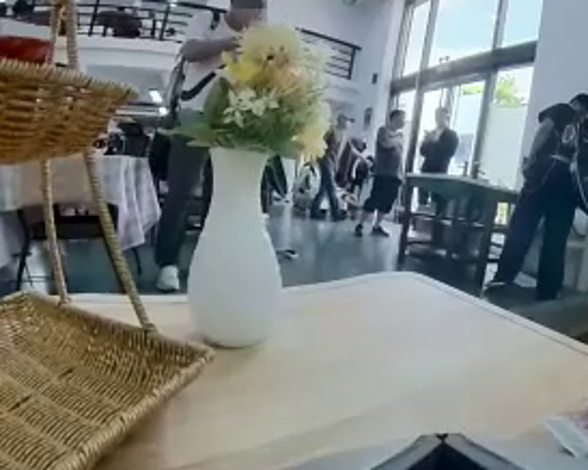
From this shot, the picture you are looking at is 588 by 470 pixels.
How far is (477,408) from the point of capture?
0.224 meters

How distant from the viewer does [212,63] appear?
167.5 centimetres

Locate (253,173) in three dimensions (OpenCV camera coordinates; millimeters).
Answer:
(-41, -60, 341)

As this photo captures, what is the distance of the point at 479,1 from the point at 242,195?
17.346 feet

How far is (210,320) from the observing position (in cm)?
34.8

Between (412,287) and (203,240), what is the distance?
389mm

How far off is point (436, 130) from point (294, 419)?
4092 millimetres

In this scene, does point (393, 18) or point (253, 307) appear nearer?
point (253, 307)

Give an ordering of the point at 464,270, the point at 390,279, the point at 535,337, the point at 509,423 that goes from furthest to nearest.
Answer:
the point at 464,270
the point at 390,279
the point at 535,337
the point at 509,423

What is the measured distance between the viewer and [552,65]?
2.440 m

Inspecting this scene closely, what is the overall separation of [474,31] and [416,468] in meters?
5.227

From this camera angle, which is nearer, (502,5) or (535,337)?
(535,337)

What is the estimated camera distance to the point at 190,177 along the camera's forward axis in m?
1.782

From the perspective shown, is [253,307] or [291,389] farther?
[253,307]

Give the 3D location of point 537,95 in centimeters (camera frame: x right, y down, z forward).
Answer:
(232.4, -156.6, 261.5)

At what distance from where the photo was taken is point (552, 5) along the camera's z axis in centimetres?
240.6

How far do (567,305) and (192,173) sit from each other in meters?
2.650

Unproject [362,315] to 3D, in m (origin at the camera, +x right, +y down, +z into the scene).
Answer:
(0.092, 0.113, 0.443)

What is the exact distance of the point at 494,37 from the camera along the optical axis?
3386 millimetres

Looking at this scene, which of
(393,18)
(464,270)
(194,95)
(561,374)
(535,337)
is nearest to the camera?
(561,374)

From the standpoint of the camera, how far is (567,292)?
204.1cm

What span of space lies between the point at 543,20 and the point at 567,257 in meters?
2.650

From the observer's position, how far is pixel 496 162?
343.5cm
